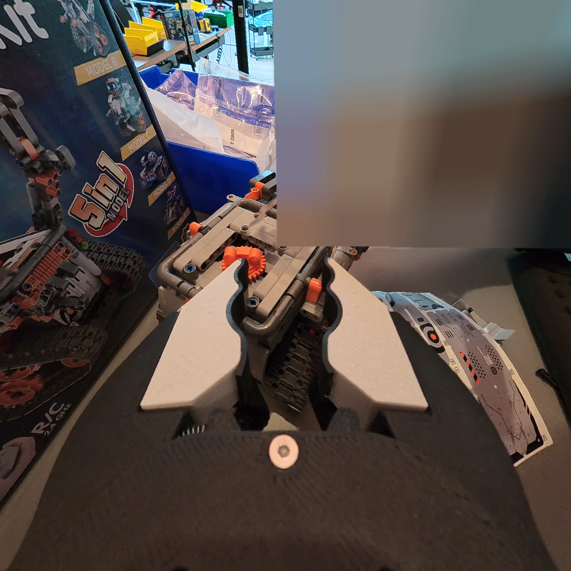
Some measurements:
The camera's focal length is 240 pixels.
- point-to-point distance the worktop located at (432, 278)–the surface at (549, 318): 11.5 centimeters.
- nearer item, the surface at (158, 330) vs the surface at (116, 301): The surface at (158, 330).
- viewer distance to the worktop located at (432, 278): 30.2 centimeters.
